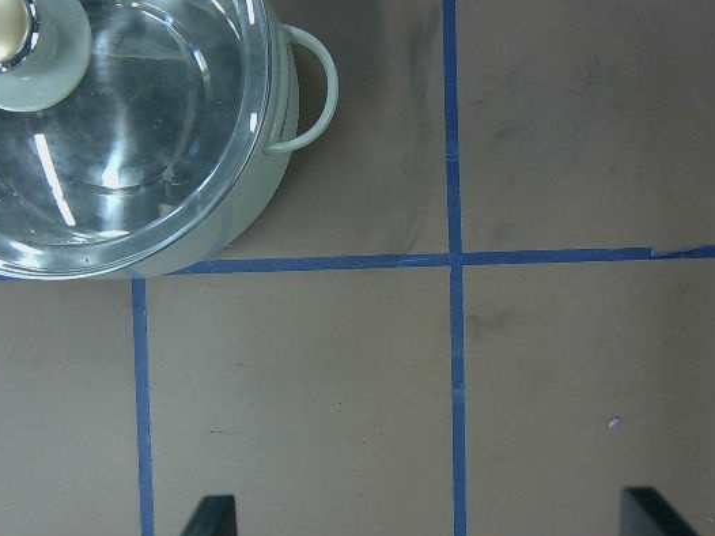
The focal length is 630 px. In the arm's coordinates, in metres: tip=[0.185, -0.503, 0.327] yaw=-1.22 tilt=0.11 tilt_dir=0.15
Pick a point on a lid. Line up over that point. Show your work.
Lid: pixel (99, 128)
Spot straight below the gripper: (386, 353)
Gap right in the picture ≈ -0.172 m
Gap up in the picture ≈ 0.151 m
Picture right, in the arm's axes = (cos(yaw), sin(yaw)) = (cos(-1.22), sin(-1.22)) = (0.344, -0.939)
Picture up, in the arm's axes = (-sin(yaw), cos(yaw)) = (0.939, 0.344)
Move = gap right × picture right + gap up × picture up = -0.172 × (0.344, -0.939) + 0.151 × (0.939, 0.344) = (0.083, 0.213) m
Target = tip + move = (0.185, -0.503) + (0.083, 0.213) = (0.268, -0.290) m
Length of the move = √(0.083² + 0.213²) = 0.229 m
Lined up already (within 0.02 m)? 0.229 ≥ 0.02, so no
